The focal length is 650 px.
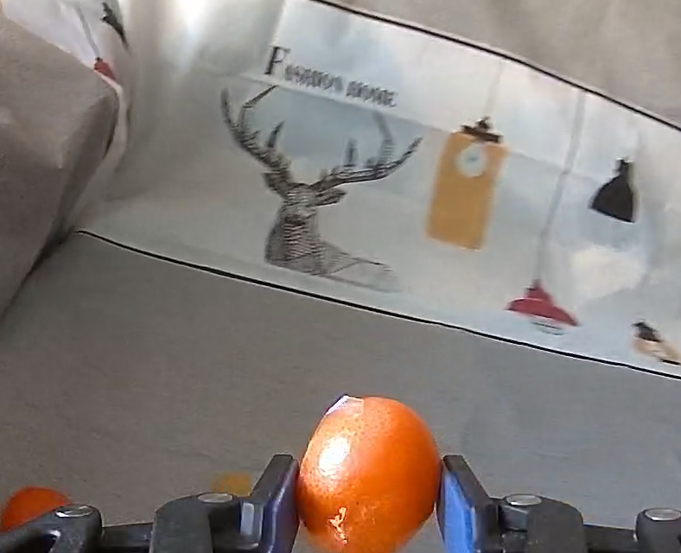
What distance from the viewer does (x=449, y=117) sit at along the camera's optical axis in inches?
24.33

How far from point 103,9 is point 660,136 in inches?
23.20

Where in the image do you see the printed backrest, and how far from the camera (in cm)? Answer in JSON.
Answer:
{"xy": [476, 189], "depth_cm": 63.6}

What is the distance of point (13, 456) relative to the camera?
282 millimetres

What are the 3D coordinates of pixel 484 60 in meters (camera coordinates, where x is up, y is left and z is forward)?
(0.216, -0.140, 0.604)

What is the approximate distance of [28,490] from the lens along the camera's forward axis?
0.820ft

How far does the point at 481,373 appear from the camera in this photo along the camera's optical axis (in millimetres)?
504

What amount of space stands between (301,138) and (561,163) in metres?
0.268

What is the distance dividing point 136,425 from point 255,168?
32.8cm

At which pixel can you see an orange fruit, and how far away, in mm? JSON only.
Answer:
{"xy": [368, 481], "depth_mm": 131}

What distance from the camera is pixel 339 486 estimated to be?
13.2cm

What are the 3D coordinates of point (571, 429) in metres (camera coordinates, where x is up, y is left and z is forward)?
(-0.117, -0.179, 0.467)

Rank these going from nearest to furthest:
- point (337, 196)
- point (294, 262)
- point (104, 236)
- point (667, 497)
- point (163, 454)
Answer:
point (163, 454) → point (667, 497) → point (104, 236) → point (294, 262) → point (337, 196)

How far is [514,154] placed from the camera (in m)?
0.631

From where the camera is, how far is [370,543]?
0.423 feet

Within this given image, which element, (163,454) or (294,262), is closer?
(163,454)

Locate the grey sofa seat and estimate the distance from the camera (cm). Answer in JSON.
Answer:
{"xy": [183, 362], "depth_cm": 40.8}

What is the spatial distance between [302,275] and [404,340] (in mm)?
107

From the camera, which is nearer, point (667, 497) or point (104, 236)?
point (667, 497)

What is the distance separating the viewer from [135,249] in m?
0.510
